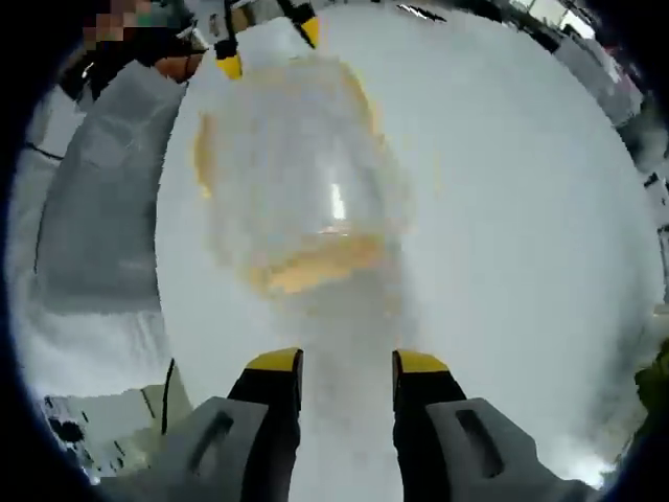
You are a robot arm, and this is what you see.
depth at the container @ 293,178	0.185 meters.
depth at the surface at 337,251	0.169 meters.
depth at the surface at 484,375	0.137 meters.
depth at the surface at 228,119	0.213 meters.
depth at the surface at 360,334	0.156 meters.
